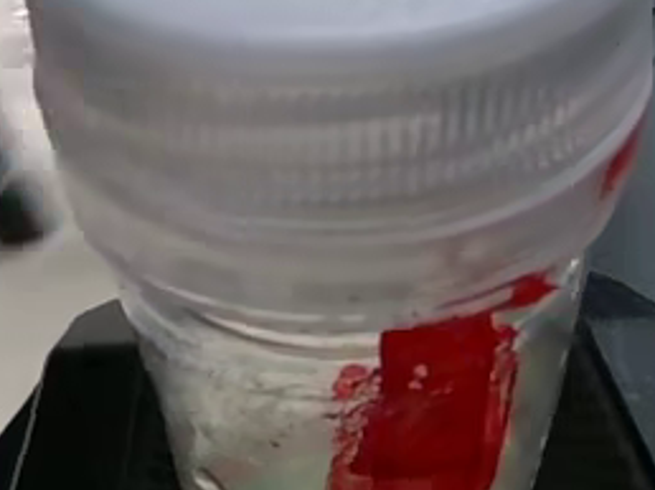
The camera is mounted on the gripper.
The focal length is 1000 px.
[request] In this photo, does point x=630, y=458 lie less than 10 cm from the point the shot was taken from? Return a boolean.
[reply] True
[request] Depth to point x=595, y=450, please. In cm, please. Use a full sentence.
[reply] The z-distance from the camera to point x=595, y=450 is 6.7 cm.
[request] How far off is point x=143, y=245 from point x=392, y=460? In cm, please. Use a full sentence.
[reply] Measured point to point, point x=392, y=460 and point x=143, y=245 are 2.4 cm apart.
